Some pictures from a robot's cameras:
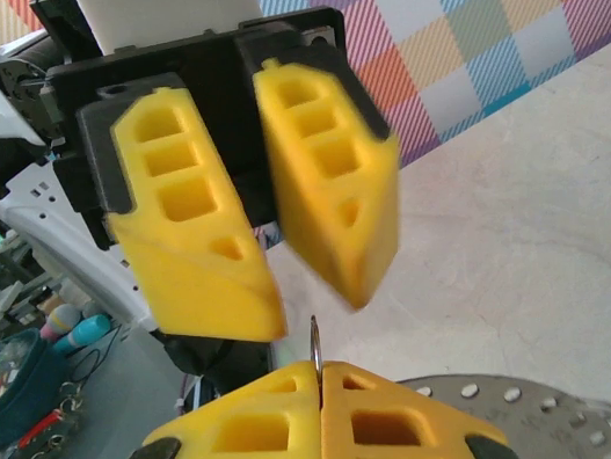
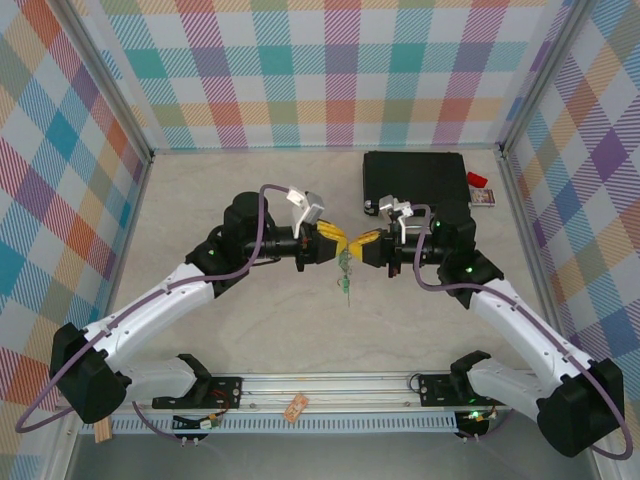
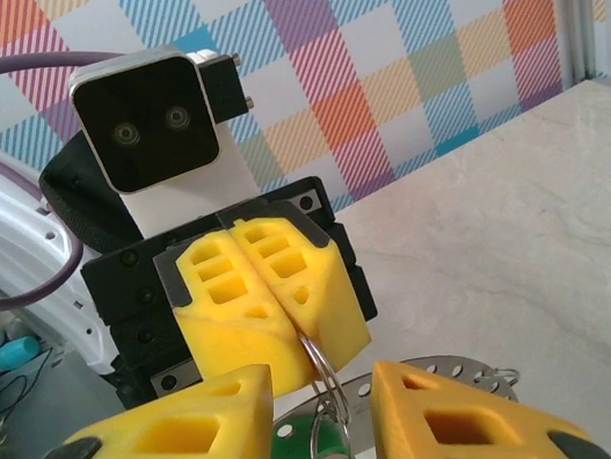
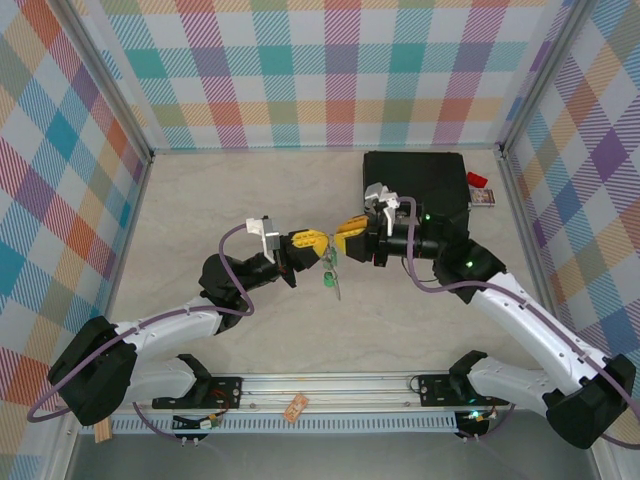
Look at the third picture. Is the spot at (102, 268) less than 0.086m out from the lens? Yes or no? no
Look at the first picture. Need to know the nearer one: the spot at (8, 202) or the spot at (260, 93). the spot at (260, 93)
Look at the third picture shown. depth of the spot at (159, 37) about 0.61m
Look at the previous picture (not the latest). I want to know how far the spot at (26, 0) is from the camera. about 0.56m
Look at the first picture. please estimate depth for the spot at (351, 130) about 0.11m
